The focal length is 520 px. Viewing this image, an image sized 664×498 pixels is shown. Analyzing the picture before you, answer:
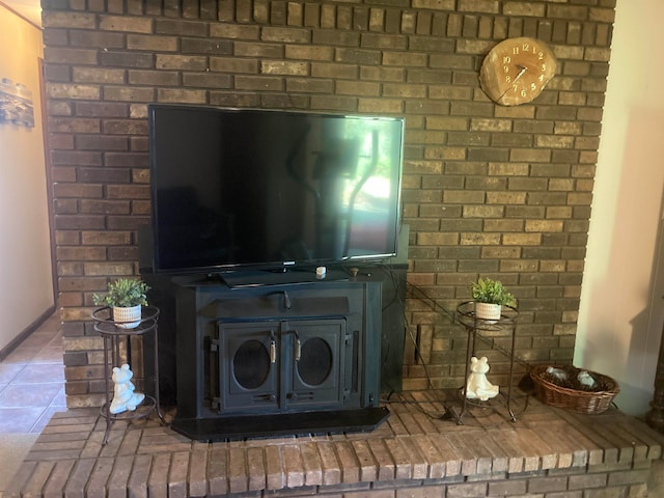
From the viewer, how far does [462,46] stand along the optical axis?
2365 mm

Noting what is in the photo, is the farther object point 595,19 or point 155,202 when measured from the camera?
point 595,19

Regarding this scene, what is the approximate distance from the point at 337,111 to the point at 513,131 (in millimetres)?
853

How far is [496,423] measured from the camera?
2.26m

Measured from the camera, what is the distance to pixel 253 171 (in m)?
2.06

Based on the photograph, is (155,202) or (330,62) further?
(330,62)

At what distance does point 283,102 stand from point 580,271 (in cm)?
170

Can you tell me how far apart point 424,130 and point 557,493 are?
167cm

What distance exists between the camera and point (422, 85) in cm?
237

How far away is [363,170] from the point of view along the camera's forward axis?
2.20 meters

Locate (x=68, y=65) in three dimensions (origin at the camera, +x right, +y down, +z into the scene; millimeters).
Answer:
(-1075, -749, 2111)

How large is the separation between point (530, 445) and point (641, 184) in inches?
55.7

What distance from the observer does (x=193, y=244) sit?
202cm

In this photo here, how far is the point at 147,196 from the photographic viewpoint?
7.31 feet

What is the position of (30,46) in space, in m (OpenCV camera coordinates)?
(-2.35, -1.58, 4.02)

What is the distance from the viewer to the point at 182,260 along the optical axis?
6.58ft

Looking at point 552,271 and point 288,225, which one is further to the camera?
point 552,271

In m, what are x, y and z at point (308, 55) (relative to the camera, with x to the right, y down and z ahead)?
(-0.10, -0.85, 2.26)

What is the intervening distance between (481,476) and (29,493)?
166 centimetres

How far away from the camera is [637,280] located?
8.61 ft

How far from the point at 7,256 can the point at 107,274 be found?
1.86 meters
